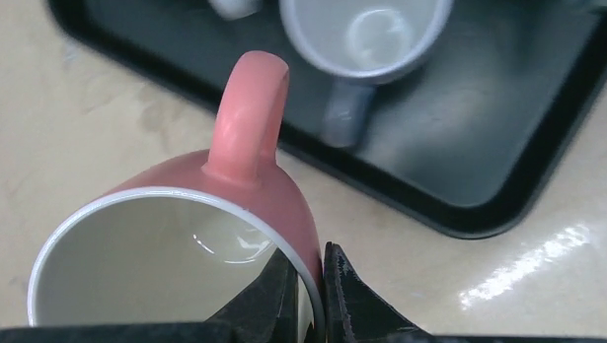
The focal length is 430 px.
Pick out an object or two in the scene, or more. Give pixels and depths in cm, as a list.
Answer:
- tray [482, 126]: 25.3 cm
- mug [247, 116]: 11.0 cm

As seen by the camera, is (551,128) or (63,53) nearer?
(551,128)

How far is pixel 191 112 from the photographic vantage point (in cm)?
30.1

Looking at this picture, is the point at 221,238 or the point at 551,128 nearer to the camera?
the point at 221,238

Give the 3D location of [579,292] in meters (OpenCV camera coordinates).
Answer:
(0.165, 0.072, 0.244)

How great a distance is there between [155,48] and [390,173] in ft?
0.60

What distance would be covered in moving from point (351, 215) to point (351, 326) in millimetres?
197

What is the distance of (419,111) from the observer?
261 millimetres

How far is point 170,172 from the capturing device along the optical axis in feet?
0.39

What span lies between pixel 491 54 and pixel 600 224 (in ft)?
0.39

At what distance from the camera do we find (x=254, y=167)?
0.376 feet

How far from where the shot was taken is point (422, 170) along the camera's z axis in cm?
26.1

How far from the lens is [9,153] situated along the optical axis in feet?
1.12

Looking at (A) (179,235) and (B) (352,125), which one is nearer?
(A) (179,235)

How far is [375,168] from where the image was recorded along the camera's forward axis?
268 mm

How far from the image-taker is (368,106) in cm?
26.8

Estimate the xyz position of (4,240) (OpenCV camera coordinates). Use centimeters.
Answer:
(-24.0, 5.5, 34.5)

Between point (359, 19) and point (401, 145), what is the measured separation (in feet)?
0.26
